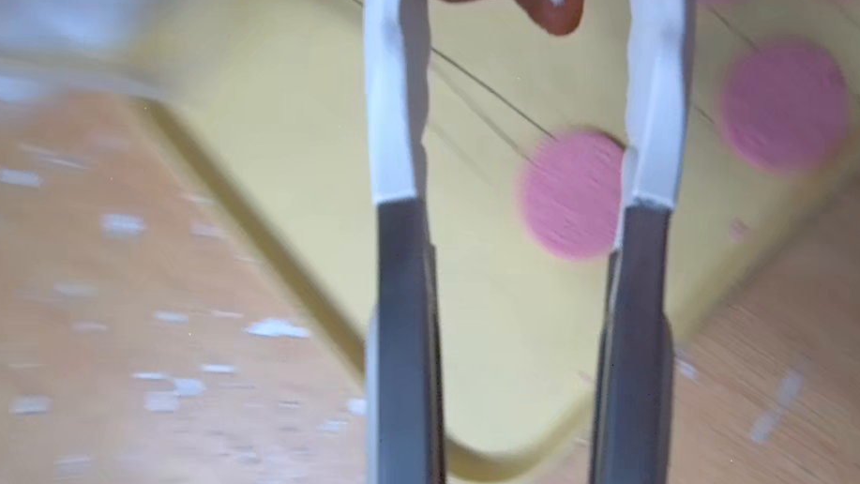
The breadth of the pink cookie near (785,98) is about 42 millimeters.
